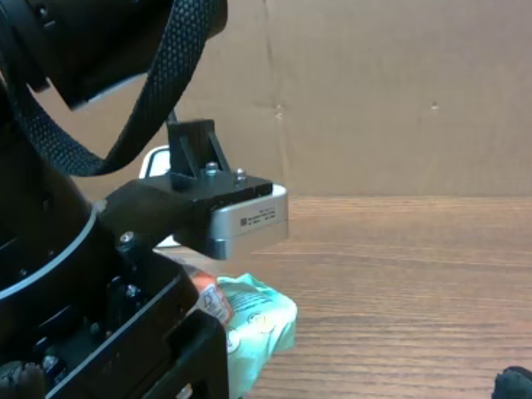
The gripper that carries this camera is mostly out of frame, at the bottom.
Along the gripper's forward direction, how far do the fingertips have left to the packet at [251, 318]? 10.1 centimetres
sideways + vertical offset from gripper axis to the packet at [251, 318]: left by 0.9 centimetres / down by 5.8 centimetres
